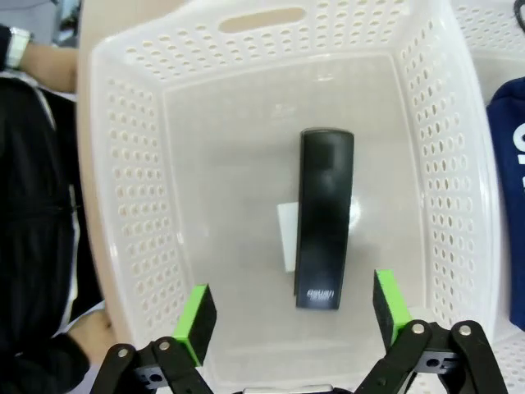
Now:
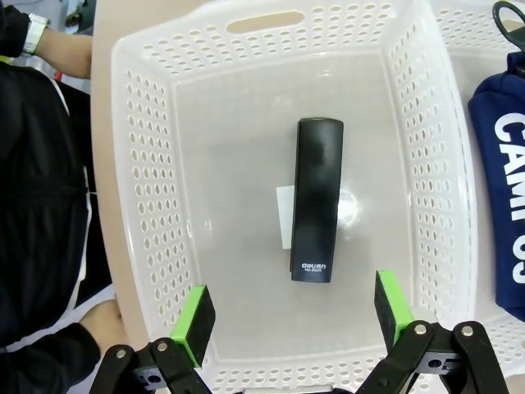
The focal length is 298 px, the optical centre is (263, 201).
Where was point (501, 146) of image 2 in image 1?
[519, 157]
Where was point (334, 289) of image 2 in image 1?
[343, 315]
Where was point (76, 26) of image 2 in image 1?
[71, 31]
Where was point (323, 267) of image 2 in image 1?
[331, 295]
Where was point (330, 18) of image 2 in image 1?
[337, 15]
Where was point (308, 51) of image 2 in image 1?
[311, 52]
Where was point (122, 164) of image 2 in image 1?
[103, 185]
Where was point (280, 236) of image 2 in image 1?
[282, 257]
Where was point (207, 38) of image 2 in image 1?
[197, 39]
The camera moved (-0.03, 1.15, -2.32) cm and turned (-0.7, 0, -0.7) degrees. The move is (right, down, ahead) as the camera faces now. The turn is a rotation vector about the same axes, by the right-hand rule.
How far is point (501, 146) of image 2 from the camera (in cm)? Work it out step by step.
In image 1: (519, 157)
Lens distortion: too large to triangulate
Depth by eye ≈ 18.5 cm
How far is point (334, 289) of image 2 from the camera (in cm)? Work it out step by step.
In image 1: (343, 315)
Lens distortion: too large to triangulate
Depth by eye ≈ 23.4 cm
